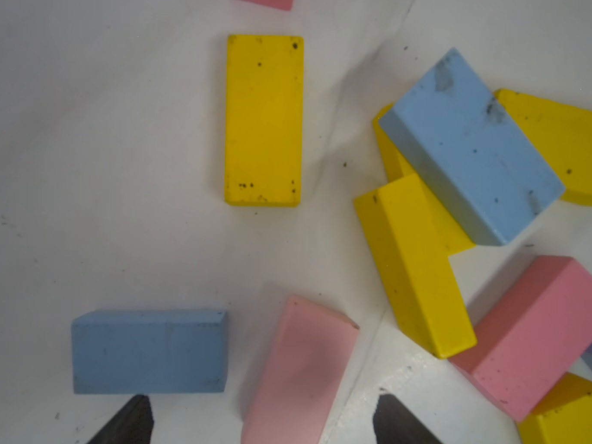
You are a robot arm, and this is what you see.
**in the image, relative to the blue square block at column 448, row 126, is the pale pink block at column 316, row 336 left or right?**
Left.

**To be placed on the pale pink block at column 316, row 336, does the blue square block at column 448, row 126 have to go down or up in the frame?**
Down.

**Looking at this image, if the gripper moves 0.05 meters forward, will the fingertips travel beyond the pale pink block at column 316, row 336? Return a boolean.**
True

